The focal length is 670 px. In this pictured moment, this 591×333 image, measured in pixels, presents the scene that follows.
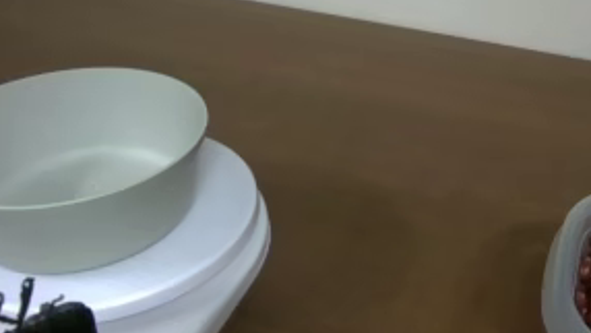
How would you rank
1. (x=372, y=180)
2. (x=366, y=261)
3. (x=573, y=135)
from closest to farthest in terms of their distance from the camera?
(x=366, y=261)
(x=372, y=180)
(x=573, y=135)

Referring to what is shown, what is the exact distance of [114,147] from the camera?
390 millimetres

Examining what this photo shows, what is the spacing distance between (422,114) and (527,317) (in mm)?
205

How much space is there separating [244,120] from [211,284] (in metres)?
0.193

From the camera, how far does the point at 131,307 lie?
308mm

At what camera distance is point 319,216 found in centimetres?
40.7

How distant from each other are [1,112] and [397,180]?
223mm

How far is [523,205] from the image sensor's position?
1.330 feet

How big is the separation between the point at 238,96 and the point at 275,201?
139mm

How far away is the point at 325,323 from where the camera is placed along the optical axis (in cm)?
33.8

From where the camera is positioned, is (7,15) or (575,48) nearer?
(575,48)

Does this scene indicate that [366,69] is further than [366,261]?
Yes

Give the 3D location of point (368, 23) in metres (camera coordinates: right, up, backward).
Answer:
(0.072, 0.139, -0.648)

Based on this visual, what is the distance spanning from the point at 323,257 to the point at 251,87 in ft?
0.683

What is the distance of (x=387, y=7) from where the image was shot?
0.636 metres

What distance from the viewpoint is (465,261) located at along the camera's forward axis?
367mm

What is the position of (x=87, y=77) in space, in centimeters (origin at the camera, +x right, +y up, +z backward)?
(-10.6, 4.8, -37.8)

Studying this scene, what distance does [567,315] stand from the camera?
233 mm

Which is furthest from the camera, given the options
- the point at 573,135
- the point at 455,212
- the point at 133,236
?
the point at 573,135

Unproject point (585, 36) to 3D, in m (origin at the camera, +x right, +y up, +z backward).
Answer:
(0.260, 0.116, -0.561)

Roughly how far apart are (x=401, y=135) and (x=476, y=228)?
0.111 m

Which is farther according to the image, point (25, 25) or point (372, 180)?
point (25, 25)

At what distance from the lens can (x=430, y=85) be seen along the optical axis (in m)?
0.538
